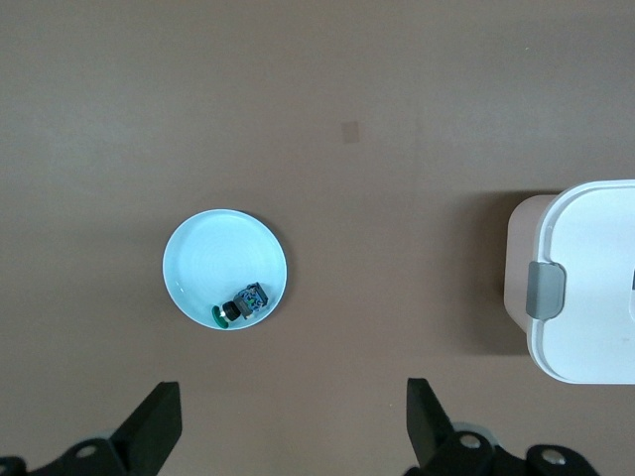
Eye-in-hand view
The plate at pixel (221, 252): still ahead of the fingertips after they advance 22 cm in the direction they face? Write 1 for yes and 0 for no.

1

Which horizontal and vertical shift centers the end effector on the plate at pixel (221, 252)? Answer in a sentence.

Lining the jaws up with the plate at pixel (221, 252) requires a translation of 13.9 cm to the left and 1.1 cm up.

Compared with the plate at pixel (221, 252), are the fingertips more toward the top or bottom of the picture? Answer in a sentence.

The fingertips are nearer the bottom of the picture than the plate at pixel (221, 252).

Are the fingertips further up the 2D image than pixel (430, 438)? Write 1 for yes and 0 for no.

1.

